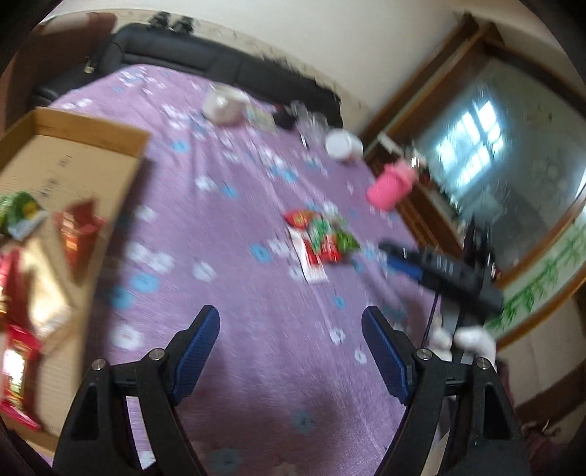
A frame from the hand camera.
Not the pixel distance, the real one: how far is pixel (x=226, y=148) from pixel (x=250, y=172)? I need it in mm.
My estimate is 60 millimetres.
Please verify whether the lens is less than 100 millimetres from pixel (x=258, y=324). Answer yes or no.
No
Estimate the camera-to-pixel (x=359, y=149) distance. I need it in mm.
About 602 millimetres from the camera.
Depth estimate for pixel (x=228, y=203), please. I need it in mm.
Estimated at 253 millimetres.
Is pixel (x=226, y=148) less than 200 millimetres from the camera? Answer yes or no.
No
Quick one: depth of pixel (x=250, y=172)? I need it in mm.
Roughly 316 millimetres.
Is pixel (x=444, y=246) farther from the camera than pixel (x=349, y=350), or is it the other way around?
The more distant is pixel (x=444, y=246).
